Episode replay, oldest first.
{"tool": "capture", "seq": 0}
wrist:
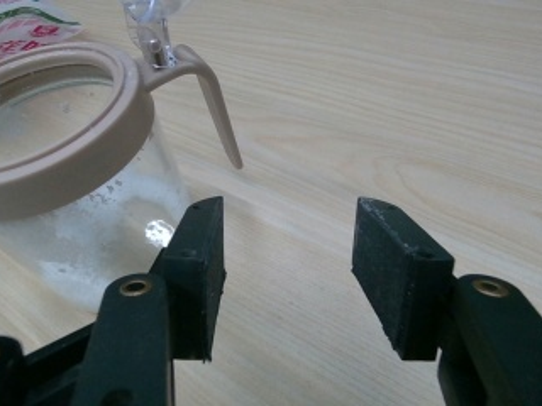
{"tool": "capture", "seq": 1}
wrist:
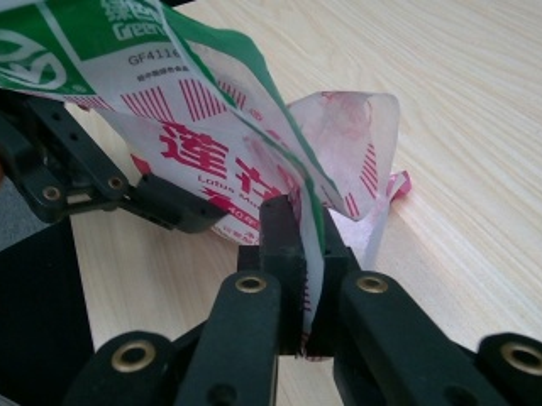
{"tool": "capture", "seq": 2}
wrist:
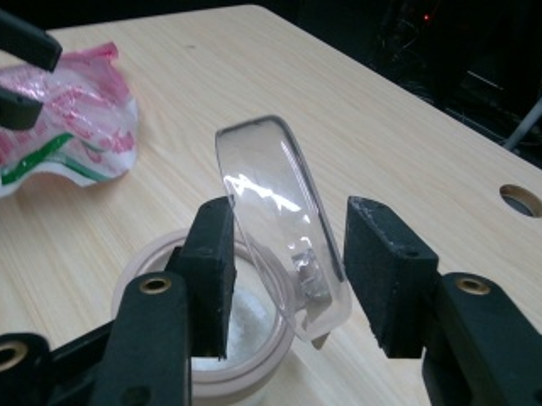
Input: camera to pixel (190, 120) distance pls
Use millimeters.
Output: 397 mm
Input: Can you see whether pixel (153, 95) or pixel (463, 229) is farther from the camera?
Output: Pixel (153, 95)
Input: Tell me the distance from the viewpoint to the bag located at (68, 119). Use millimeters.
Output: 290 mm
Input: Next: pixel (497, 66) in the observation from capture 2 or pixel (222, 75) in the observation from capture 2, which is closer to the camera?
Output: Pixel (222, 75) in the observation from capture 2
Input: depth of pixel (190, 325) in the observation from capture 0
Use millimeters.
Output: 74 mm
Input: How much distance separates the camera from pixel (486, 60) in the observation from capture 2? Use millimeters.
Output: 1953 mm
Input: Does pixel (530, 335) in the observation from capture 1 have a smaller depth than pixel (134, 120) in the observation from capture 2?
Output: Yes
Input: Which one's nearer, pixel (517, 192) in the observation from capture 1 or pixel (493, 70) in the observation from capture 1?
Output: Pixel (517, 192) in the observation from capture 1
